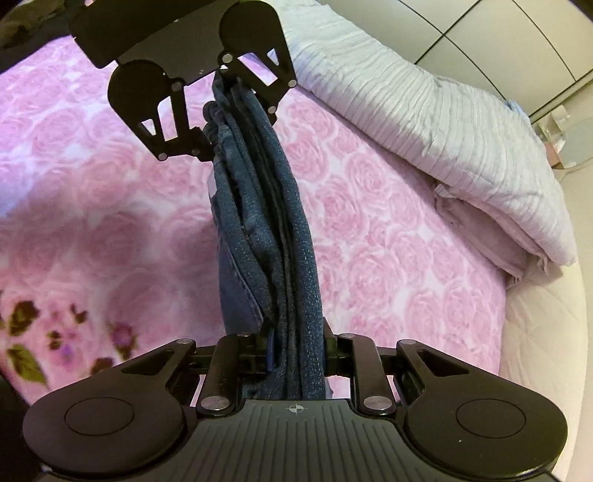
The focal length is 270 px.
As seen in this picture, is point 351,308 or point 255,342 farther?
point 351,308

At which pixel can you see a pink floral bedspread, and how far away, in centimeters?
(389, 237), 57.2 centimeters

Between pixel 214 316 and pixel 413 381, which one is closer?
pixel 413 381

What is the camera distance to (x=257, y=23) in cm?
13.6

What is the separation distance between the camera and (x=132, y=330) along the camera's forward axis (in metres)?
0.290

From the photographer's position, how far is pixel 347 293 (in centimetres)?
47.2

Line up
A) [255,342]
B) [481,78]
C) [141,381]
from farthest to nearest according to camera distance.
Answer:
[481,78] > [255,342] > [141,381]

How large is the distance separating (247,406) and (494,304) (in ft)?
2.874

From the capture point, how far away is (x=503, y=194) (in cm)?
52.4

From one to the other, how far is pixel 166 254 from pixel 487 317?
79.7 centimetres

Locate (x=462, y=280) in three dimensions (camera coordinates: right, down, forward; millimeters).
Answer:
(459, 63, 646)

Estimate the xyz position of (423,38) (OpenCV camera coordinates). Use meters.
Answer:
(0.849, -1.418, 1.209)

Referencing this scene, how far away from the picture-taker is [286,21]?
591 mm

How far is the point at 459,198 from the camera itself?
24.99 inches

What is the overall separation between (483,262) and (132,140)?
3.186ft

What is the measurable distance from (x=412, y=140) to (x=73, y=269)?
2.405ft

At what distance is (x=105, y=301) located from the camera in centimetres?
28.6

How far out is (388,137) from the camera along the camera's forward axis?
624mm
